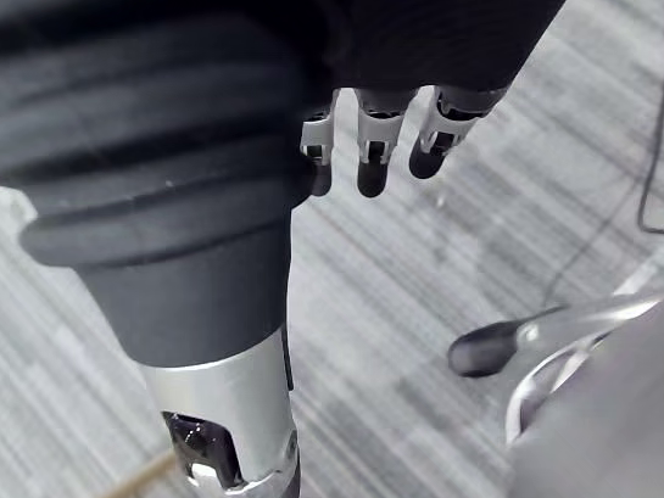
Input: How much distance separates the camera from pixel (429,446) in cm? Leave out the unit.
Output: 58.0
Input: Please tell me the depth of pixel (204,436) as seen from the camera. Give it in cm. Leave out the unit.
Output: 6.1
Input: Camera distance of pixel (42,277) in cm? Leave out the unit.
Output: 82.6
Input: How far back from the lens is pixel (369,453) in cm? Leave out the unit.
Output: 60.0
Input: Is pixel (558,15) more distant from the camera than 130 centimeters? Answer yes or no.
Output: no
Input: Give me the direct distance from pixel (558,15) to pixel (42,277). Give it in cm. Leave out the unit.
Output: 113.9
